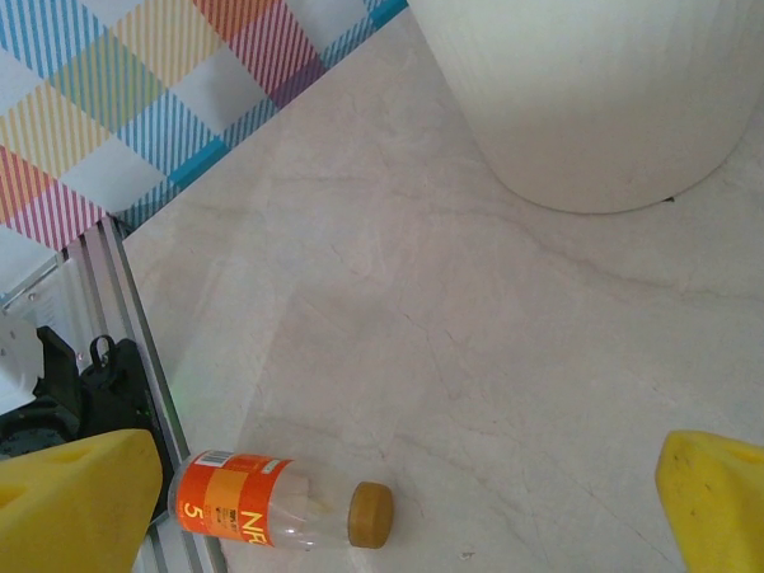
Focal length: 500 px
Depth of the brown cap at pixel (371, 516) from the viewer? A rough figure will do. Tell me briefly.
Roughly 13 inches from the viewpoint.
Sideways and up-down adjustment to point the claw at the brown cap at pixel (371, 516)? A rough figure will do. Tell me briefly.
Approximately 1 inch to the left and 8 inches down.
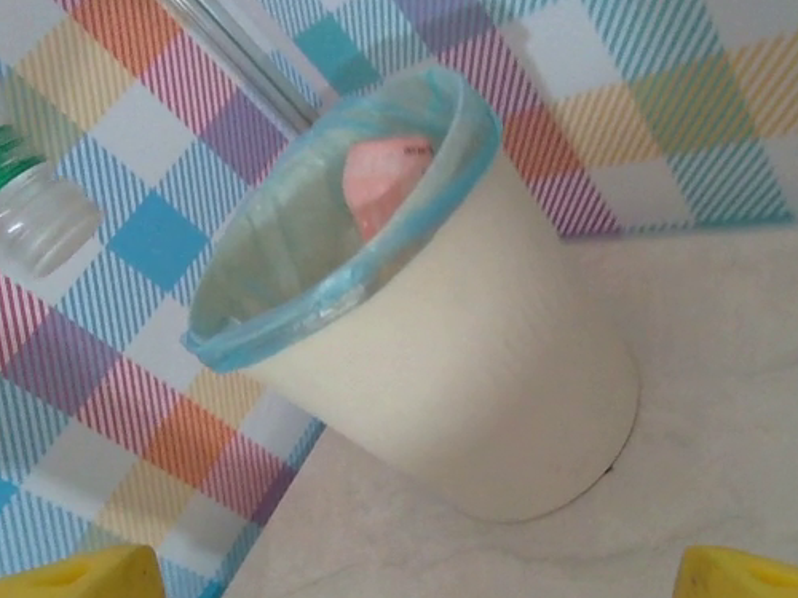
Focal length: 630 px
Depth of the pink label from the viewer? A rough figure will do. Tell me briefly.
Roughly 15 inches from the viewpoint.
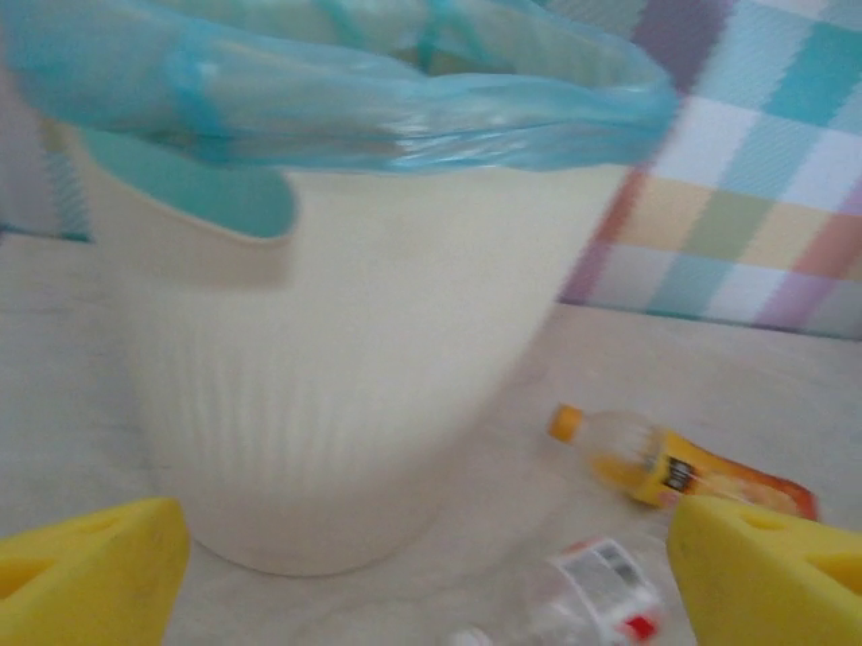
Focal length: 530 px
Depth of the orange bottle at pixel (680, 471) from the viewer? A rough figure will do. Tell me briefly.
Roughly 16 inches from the viewpoint.
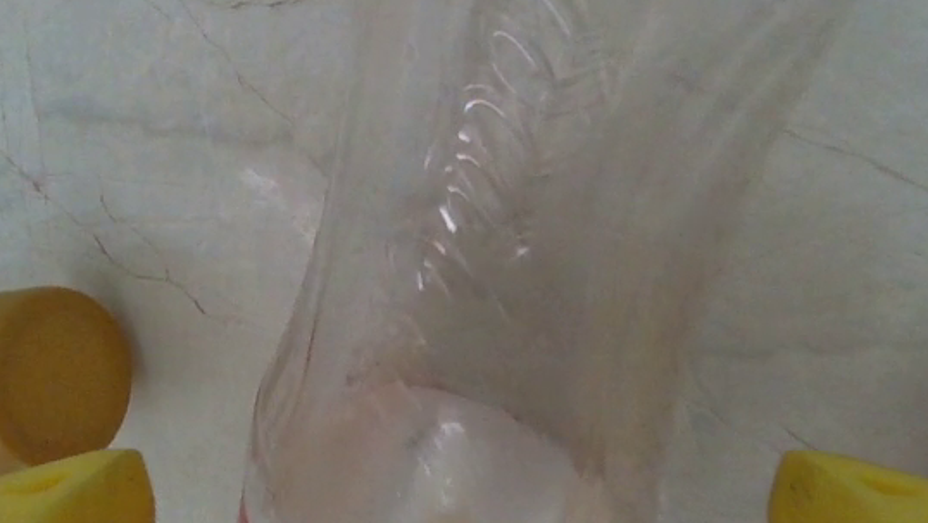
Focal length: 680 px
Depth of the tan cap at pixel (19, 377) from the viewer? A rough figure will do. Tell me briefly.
Roughly 5 inches from the viewpoint.
